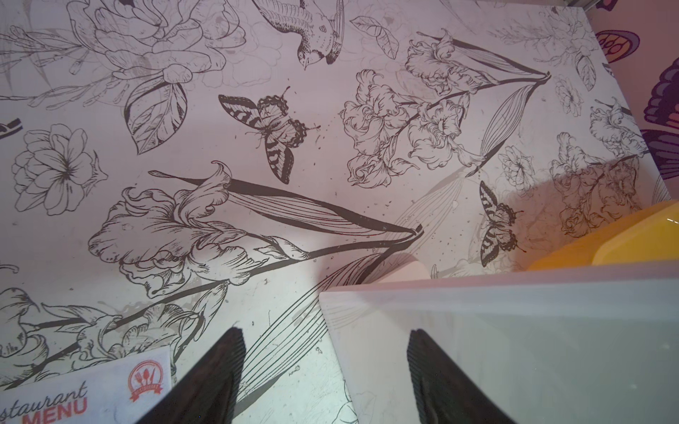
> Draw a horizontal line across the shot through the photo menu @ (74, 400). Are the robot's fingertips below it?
No.
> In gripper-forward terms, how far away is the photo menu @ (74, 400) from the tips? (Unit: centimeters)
Ignoring sideways offset, the photo menu @ (74, 400) is ahead of the fingertips along the gripper's pointing direction by 2.1 cm.
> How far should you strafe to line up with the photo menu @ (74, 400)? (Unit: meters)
Relative to the jaws, the side-to-side position of the photo menu @ (74, 400) is 0.163 m left.
